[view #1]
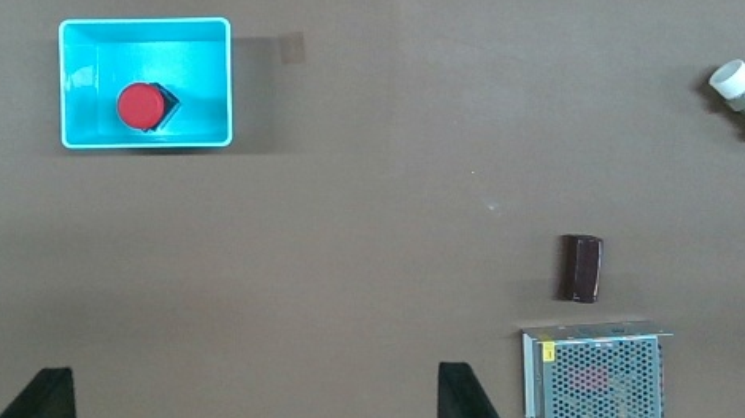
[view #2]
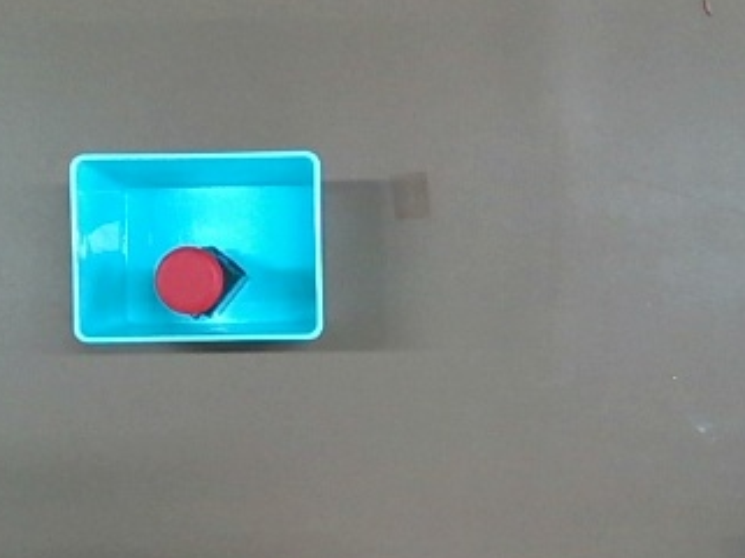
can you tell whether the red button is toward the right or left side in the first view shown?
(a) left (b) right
(a) left
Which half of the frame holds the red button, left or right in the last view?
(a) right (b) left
(b) left
